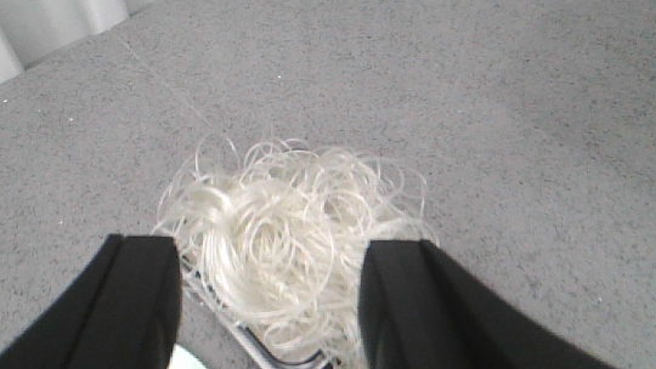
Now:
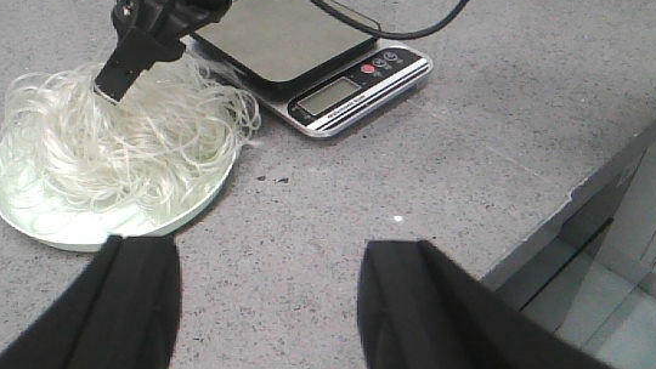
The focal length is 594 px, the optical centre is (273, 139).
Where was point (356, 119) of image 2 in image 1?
out of view
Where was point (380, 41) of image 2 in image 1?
hidden
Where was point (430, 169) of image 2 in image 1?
out of view
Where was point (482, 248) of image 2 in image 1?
out of view
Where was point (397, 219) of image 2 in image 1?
out of view
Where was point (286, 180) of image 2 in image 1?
out of view
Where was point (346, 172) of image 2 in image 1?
out of view
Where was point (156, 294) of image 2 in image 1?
on the gripper
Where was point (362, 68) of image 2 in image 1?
hidden
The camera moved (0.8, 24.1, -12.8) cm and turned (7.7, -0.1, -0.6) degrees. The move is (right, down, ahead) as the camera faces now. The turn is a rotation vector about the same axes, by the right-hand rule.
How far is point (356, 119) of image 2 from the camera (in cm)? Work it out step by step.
In image 1: out of view, so can't triangulate
Depth ≈ 47.2 cm
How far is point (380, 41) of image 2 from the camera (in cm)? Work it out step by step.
In image 1: hidden, so can't triangulate
Depth ≈ 54.4 cm
